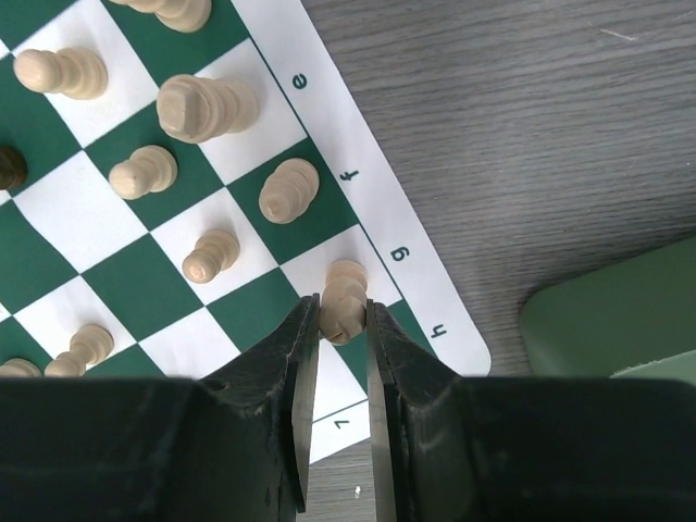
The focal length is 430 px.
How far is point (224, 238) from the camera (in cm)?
16.1
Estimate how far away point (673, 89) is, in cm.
14.6
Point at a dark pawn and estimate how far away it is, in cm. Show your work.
Pixel: (13, 165)
Opposite edges: (13, 148), (13, 187)
Apparent size = 187 - 148 = 39 px
Actual size ≈ 1.4 cm
Distance = focal length * actual size / apparent size = 430 * 1.4 / 39 = 15.4 cm
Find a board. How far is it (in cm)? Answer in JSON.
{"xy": [90, 256], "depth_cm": 17.0}
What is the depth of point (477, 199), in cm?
16.1
